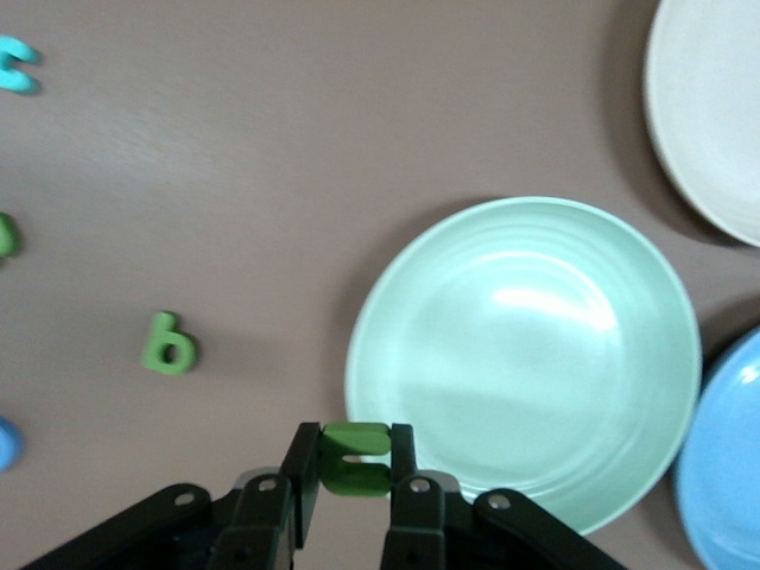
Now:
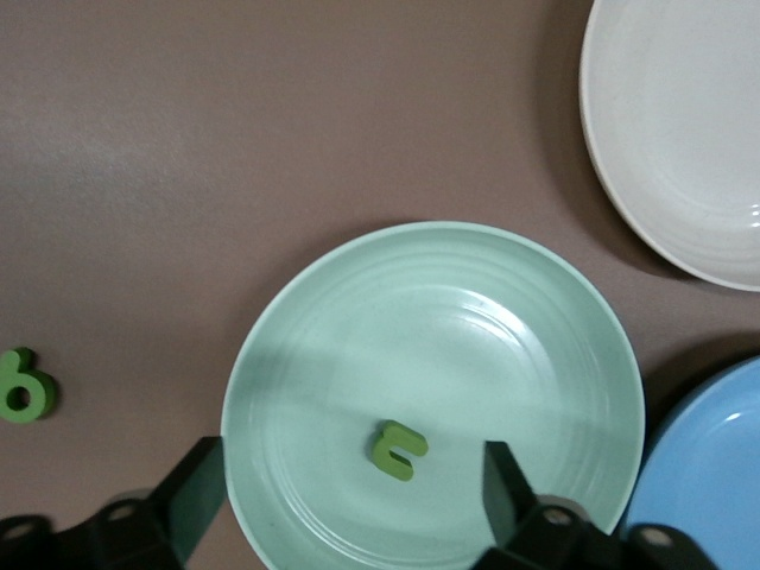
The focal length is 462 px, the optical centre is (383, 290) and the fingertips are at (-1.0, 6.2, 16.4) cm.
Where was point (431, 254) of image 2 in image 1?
[518, 225]
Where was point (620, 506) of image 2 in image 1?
[678, 434]
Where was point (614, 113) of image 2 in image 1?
[670, 101]
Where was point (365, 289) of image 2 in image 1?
[460, 256]
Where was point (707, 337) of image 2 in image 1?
[749, 295]
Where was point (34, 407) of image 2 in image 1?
[182, 362]
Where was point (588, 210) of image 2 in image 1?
[644, 184]
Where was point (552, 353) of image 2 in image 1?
[617, 309]
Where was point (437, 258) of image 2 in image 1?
[522, 228]
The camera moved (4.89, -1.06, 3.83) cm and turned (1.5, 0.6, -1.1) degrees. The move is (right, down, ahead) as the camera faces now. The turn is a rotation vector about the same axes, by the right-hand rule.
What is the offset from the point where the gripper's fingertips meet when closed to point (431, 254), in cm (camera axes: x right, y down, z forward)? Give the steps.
Same point in image 1: (518, 225)
Lens distortion: small
With the camera's turn undone = (518, 225) rotated by (-1.5, -0.6, 1.1) degrees = (513, 240)
Disparity in x = 513 − 431 = 82 px
Pixels from centre = 513 − 383 = 130 px
Depth = (focal length × move right − pixels from centre × move ahead) / disparity = (462 × 4.89 − 130 × 3.83) / 82 = (2259.18 − 497.9) / 82 = 1761.28 / 82 = 21.5 cm
Right of the camera = (x − centre x) × depth / focal length = (431 − 383) × 21.5 / 462 = 2.2 cm
Down from the camera = (y − centre y) × depth / focal length = (254 − 290) × 21.5 / 462 = -1.7 cm
From the fingertips = (right, down, depth) − fingertips = (2.2, -1.7, 21.5) − (-1.0, 6.2, 16.4) = (3.2, -7.9, 5.1) cm
Is that point where the fingertips would close? no
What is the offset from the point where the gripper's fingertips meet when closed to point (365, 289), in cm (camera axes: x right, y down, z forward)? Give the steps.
Same point in image 1: (460, 256)
Lens distortion: small
With the camera's turn undone = (460, 256) rotated by (-1.5, -0.6, 1.1) degrees = (455, 270)
Disparity in x = 455 − 365 = 90 px
Pixels from centre = 455 − 383 = 72 px
Depth = (focal length × move right − pixels from centre × move ahead) / disparity = (462 × 4.89 − 72 × 3.83) / 90 = (2259.18 − 275.76) / 90 = 1983.42 / 90 = 22.0 cm
Right of the camera = (x − centre x) × depth / focal length = (365 − 383) × 22.0 / 462 = -0.9 cm
Down from the camera = (y − centre y) × depth / focal length = (289 − 290) × 22.0 / 462 = 0.0 cm
From the fingertips = (right, down, depth) − fingertips = (-0.9, 0.0, 22.0) − (-1.0, 6.2, 16.4) = (0.1, -6.2, 5.6) cm
Is that point where the fingertips would close? no
